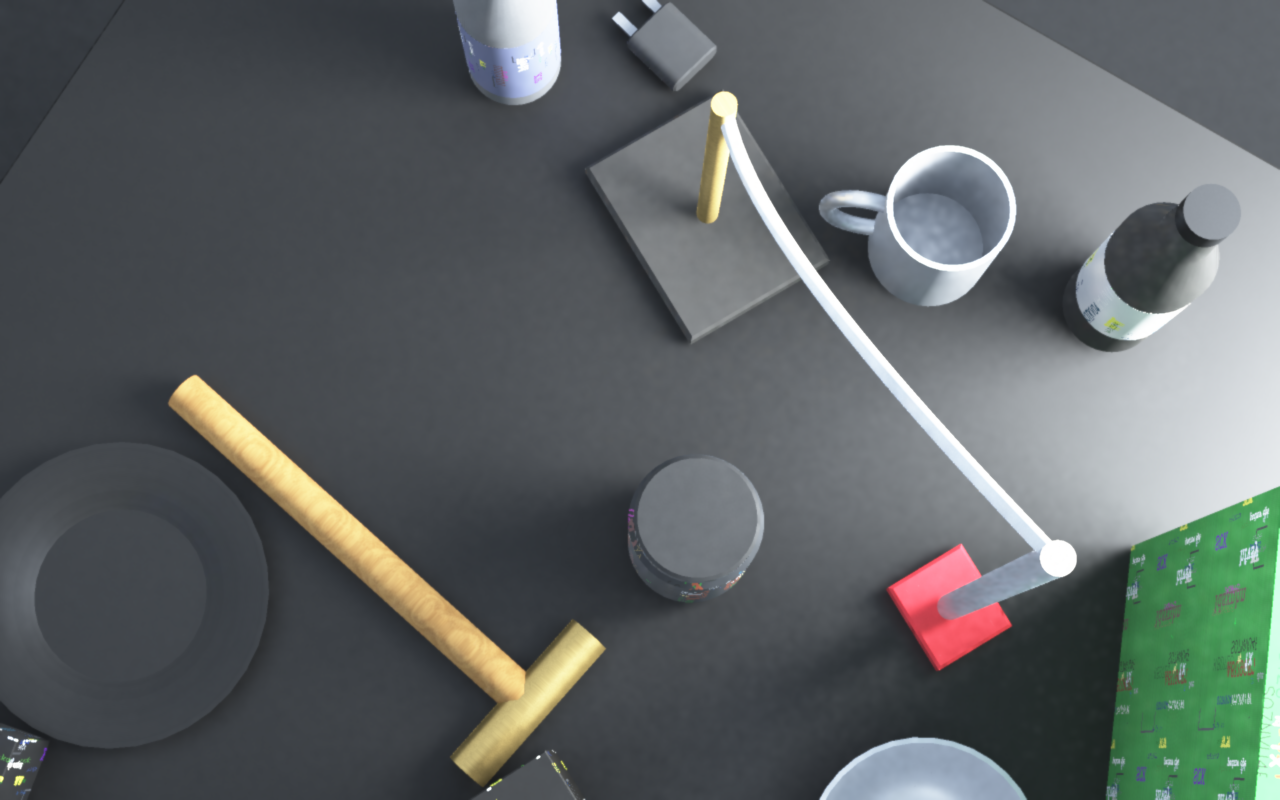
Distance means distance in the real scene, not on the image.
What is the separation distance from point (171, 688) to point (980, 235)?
22.52 inches

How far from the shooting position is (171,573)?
1.278 m

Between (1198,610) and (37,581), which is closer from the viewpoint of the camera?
(1198,610)

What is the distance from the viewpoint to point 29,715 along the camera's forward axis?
49.27 inches

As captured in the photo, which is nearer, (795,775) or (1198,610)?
(1198,610)

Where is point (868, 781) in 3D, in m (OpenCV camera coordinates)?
(0.136, 0.227, 1.246)

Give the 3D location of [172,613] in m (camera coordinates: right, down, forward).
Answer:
(-0.285, 0.130, 1.274)

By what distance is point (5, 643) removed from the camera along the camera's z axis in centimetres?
126.3

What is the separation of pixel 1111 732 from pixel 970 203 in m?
0.336

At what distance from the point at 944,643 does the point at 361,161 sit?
47.2 cm

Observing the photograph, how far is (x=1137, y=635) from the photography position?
1.241 m

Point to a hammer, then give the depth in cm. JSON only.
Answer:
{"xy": [402, 589], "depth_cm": 125.6}

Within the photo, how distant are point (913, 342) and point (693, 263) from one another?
14.7 cm

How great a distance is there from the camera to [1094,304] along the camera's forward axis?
48.91 inches

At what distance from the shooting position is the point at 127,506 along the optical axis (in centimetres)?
128.4

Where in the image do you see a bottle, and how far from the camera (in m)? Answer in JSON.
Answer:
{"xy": [1149, 269], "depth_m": 1.153}

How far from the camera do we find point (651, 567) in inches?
46.26

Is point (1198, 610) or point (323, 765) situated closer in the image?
point (1198, 610)

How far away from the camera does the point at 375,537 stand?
1272 millimetres
